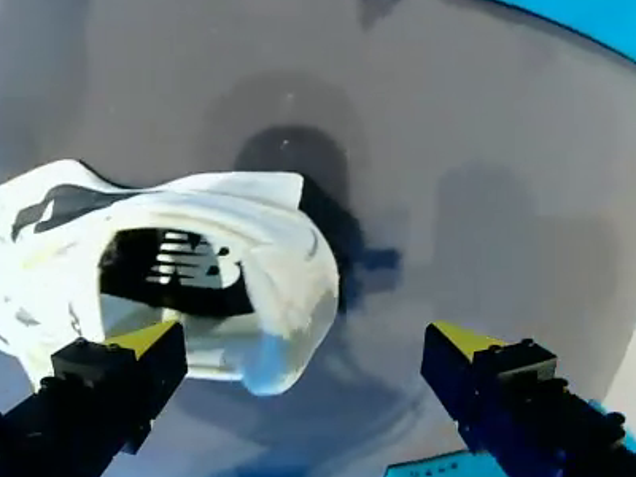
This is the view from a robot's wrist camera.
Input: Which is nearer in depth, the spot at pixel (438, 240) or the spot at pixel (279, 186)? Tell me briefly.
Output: Going with the spot at pixel (279, 186).
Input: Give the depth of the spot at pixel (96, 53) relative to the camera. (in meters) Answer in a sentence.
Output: The camera is 0.164 m from the spot at pixel (96, 53).
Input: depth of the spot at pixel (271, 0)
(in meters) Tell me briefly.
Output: Looks like 0.167 m.
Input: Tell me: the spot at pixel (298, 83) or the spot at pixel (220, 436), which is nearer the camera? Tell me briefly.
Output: Looks like the spot at pixel (298, 83).
